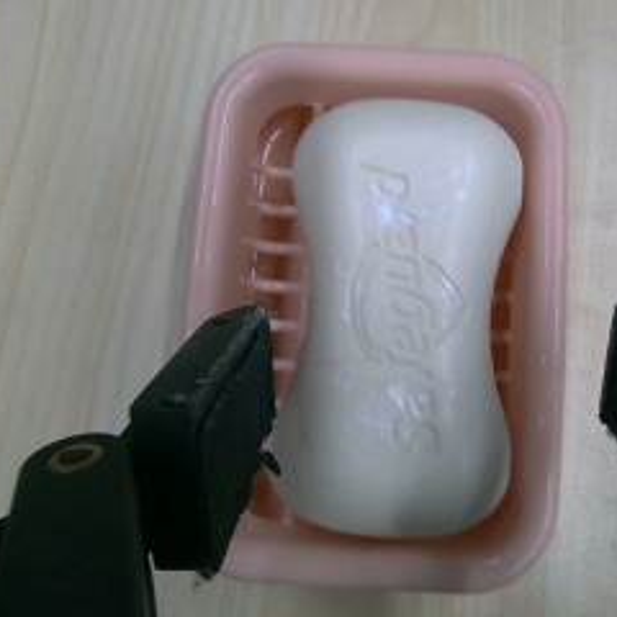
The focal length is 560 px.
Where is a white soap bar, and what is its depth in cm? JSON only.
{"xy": [392, 446], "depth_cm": 10.7}
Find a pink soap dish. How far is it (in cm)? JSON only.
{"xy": [289, 80], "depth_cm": 13.7}
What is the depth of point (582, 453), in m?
0.152
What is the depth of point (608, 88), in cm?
16.4
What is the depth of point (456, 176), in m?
0.114
